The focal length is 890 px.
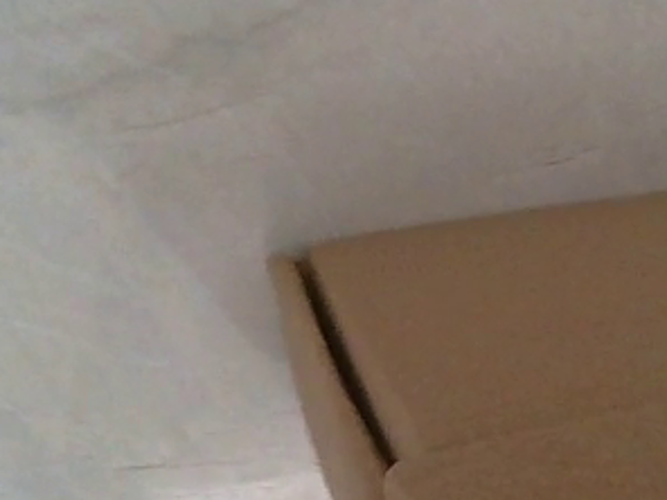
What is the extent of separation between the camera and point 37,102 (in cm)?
23.7

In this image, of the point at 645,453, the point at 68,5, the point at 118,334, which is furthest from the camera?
the point at 118,334

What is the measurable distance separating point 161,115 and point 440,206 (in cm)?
7.9

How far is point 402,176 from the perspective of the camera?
25.3 centimetres

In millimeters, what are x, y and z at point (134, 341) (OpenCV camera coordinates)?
(-55, 26, 255)

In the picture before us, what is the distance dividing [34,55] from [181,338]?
0.267ft

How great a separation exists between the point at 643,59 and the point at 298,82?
9.9 cm

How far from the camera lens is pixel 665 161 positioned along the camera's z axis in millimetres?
261

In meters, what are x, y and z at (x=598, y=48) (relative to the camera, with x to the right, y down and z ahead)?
(0.075, -0.057, 0.250)

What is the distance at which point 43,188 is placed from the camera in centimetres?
24.2

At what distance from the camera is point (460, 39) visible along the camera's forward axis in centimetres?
24.5

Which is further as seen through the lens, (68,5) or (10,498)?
(10,498)

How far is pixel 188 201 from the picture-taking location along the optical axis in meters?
0.247

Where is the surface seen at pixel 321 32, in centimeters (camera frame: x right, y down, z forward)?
(-0.2, -5.6, 24.1)

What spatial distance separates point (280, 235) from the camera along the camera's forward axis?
25.3 centimetres

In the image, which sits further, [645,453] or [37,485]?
[37,485]

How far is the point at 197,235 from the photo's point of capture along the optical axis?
0.250 m

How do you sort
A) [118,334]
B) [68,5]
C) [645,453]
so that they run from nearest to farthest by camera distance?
[645,453] < [68,5] < [118,334]

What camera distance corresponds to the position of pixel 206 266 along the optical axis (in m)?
0.252

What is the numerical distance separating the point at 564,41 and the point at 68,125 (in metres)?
0.134

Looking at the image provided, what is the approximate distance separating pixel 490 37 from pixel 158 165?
95 mm

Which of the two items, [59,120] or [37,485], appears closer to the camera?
[59,120]
